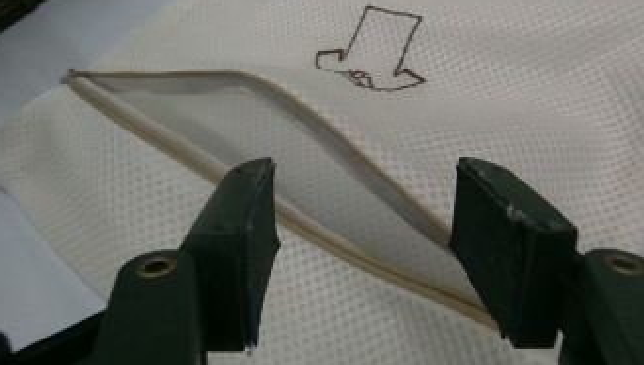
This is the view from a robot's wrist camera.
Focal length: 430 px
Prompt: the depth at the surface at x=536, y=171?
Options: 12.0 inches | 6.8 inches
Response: 6.8 inches

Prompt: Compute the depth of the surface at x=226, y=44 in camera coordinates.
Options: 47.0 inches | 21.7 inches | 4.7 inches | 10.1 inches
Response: 10.1 inches

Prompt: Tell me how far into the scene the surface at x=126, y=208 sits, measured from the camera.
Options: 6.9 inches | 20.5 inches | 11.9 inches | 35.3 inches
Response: 6.9 inches

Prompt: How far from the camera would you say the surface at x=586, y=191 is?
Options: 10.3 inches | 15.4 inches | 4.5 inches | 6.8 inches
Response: 6.8 inches

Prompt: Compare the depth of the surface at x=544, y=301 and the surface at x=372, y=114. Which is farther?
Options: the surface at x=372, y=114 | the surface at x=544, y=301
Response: the surface at x=372, y=114

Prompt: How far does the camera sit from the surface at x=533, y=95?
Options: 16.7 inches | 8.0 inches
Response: 8.0 inches

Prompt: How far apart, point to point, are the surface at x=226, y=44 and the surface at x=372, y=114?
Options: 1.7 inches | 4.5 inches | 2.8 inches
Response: 4.5 inches

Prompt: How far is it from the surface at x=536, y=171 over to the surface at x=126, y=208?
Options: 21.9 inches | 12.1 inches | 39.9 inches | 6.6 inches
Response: 6.6 inches

